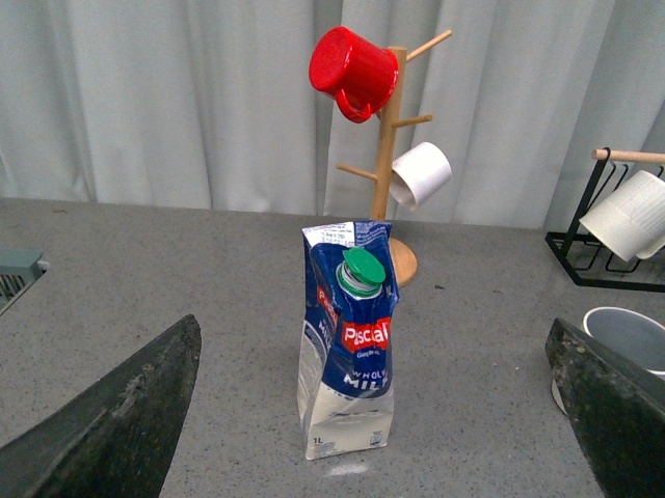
<question>How much more forward travel do the fingers need to be level with the red mug at column 356, row 72? Tell me briefly.</question>
<answer>Close to 0.364 metres.</answer>
<question>How big a vertical shift, in the gripper's frame, aims the gripper at the red mug at column 356, row 72? Tell me briefly.</question>
<answer>Approximately 0.020 metres up.</answer>
